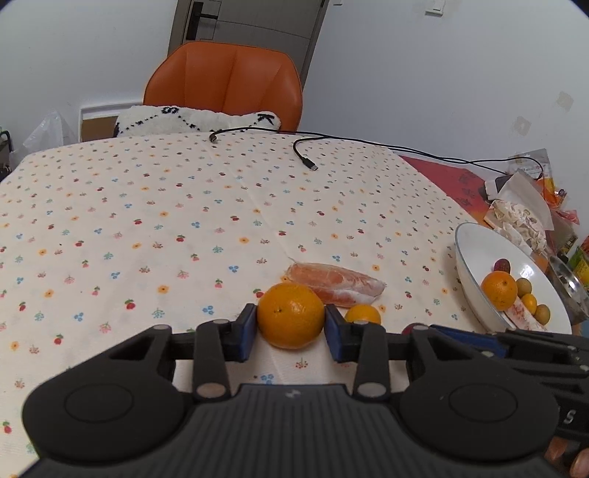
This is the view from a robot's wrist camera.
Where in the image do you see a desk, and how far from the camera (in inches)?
<147, 221>, 8.3 inches
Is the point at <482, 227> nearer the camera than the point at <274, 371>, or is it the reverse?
the point at <274, 371>
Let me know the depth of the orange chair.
28.4 inches
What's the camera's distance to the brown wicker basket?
not in frame
